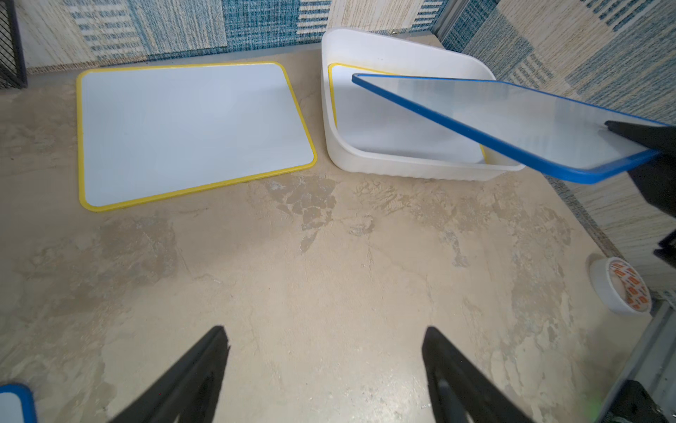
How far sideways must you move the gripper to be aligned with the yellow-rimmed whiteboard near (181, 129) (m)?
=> Left by 0.206 m.
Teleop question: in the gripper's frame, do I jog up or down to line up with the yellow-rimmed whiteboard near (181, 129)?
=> Up.
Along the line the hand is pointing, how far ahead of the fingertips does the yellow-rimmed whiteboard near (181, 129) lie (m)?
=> Around 0.282 m.
